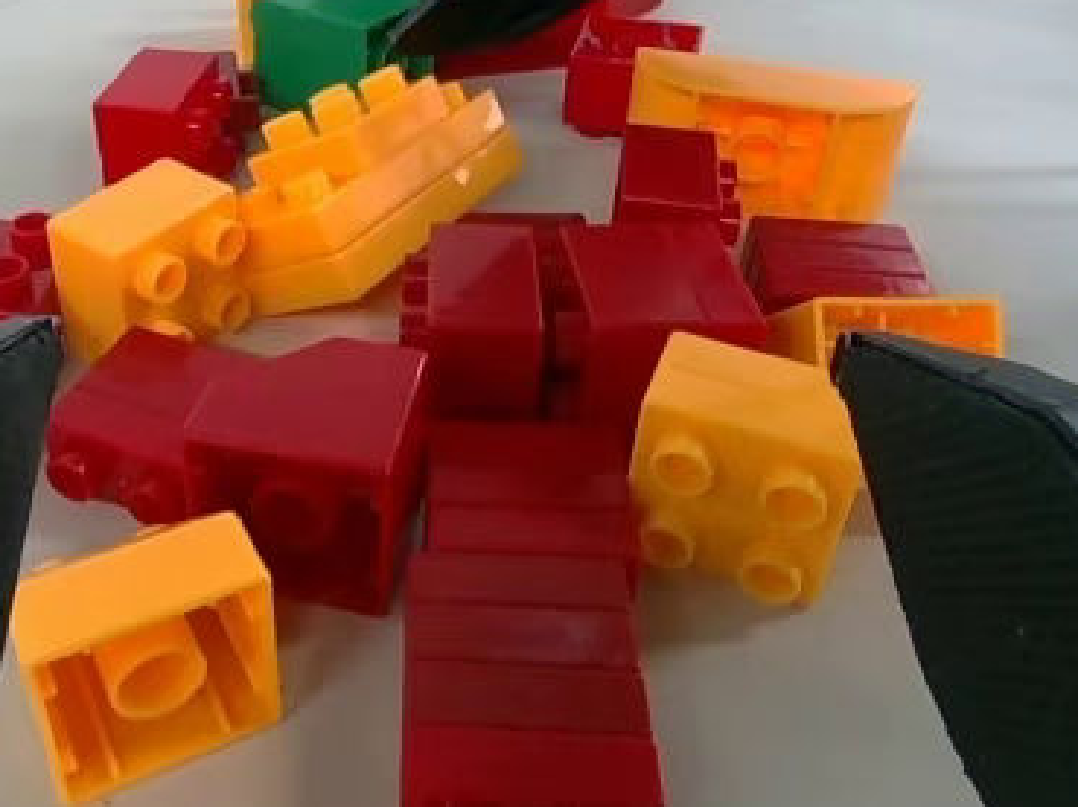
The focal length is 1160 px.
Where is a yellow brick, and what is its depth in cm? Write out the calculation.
Position in the image: (750, 464)
Opposite edges: (636, 435), (849, 504)
Span in pixels = √((849 − 636)² + (504 − 435)²) = 224 px
Physical span ≈ 3.0 cm
Depth = focal length × physical span / span in pixels = 1160 × 3.0 / 224 = 15.5 cm
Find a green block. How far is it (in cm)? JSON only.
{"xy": [327, 18], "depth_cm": 27.5}
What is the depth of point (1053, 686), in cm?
7.2
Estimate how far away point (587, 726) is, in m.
0.134
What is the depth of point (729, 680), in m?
0.160
